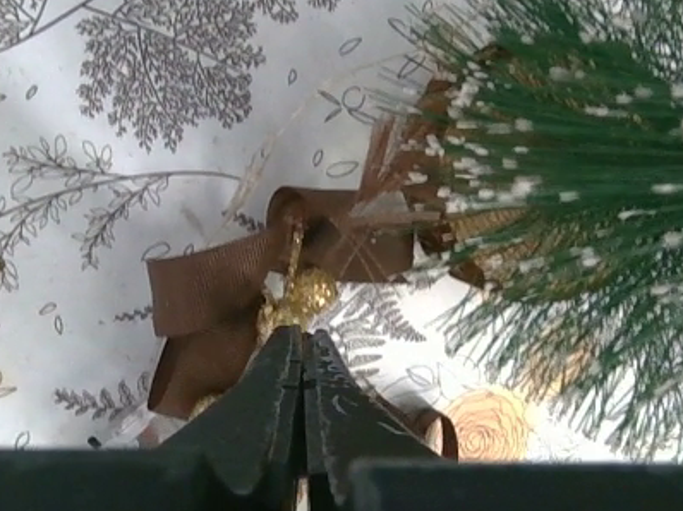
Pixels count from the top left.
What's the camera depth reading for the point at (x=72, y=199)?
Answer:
Looks like 7.1 inches.
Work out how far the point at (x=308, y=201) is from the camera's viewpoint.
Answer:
Looks like 7.1 inches.
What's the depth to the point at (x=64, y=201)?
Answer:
The point at (x=64, y=201) sits about 7.1 inches away.
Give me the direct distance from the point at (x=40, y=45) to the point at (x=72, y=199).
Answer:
Just about 1.6 inches.
